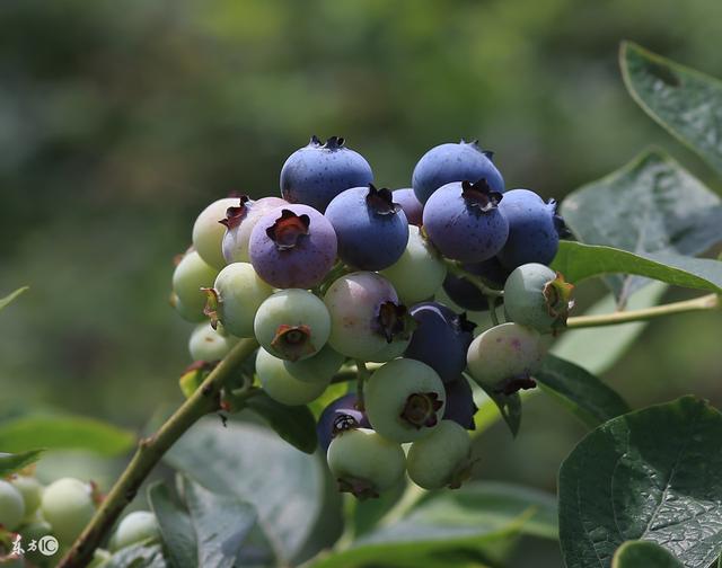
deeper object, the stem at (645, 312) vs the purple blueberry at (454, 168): the stem
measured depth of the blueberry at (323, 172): 248 millimeters
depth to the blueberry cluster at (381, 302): 235 millimeters
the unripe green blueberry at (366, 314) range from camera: 233 millimeters
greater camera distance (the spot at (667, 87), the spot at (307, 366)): the spot at (667, 87)
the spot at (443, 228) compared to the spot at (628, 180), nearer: the spot at (443, 228)
